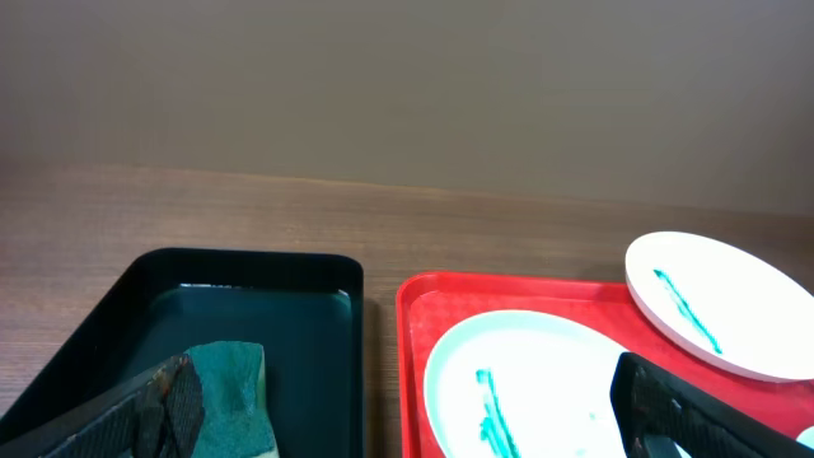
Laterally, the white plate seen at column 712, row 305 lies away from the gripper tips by 0.309 meters to the right.
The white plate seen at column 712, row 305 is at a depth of 0.414 meters.
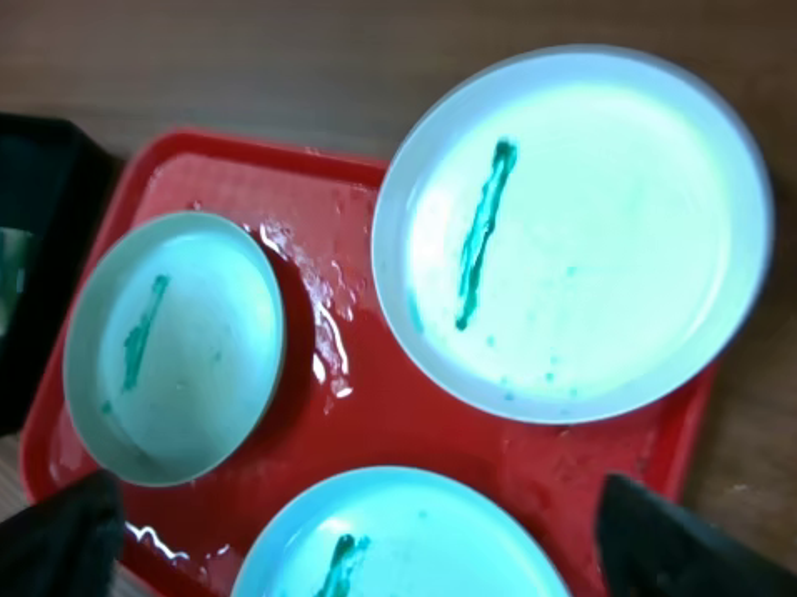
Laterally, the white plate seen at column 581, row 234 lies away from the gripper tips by 0.114 meters to the right.
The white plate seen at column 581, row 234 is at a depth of 0.279 meters.
